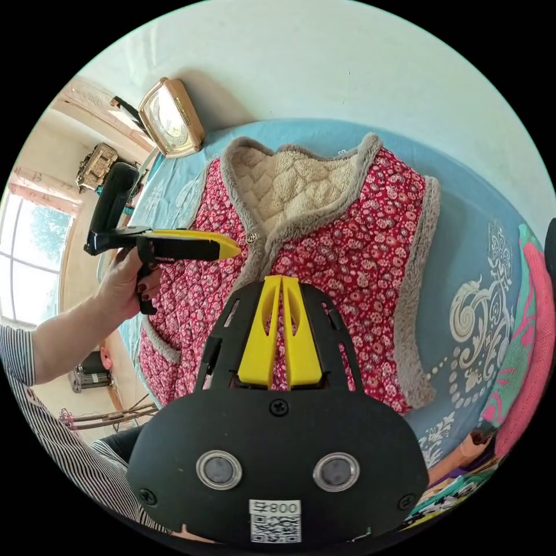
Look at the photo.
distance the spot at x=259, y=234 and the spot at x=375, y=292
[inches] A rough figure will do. about 8 in
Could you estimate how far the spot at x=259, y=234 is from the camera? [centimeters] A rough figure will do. about 25 cm
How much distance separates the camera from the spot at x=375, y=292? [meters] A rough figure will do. about 0.19 m
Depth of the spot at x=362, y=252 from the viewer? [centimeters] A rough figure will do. about 20 cm
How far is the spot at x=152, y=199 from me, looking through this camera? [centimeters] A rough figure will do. about 53 cm
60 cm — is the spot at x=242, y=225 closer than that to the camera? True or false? true
